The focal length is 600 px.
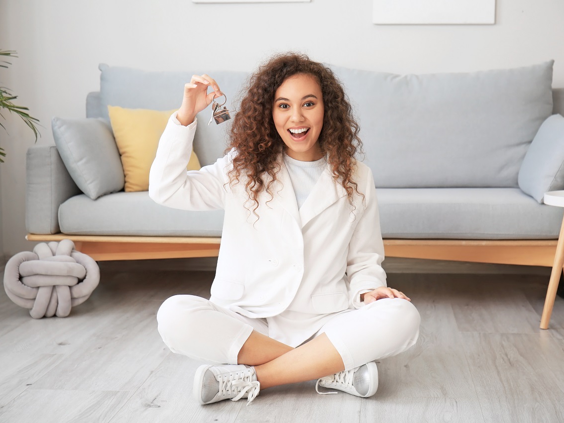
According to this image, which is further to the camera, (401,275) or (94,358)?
(401,275)

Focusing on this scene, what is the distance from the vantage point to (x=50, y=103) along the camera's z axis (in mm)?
2969

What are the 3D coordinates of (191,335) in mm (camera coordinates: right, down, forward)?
(-207, 285, 1381)

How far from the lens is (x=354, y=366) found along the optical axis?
1392mm

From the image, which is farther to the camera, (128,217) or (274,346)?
(128,217)

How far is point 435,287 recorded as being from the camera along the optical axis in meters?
2.54

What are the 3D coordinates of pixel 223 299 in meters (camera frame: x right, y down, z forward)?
(-0.15, 0.23, 1.53)

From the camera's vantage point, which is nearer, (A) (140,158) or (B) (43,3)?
(A) (140,158)

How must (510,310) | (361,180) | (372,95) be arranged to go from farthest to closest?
(372,95) > (510,310) > (361,180)

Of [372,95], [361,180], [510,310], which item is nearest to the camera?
[361,180]

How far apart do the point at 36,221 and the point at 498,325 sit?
1701mm

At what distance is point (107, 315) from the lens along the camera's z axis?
214 cm

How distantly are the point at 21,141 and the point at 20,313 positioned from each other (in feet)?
3.79

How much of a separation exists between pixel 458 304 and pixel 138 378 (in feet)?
4.15

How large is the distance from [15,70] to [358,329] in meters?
2.36

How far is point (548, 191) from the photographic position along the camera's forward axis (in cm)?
205

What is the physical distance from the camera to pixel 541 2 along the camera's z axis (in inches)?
107

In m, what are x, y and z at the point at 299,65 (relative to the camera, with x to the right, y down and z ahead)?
(0.05, -0.38, 1.54)

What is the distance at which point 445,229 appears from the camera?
2.14 metres

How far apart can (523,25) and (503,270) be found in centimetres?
114

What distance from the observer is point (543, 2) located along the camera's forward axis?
271cm

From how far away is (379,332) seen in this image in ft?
4.51

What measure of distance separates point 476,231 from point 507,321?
331mm
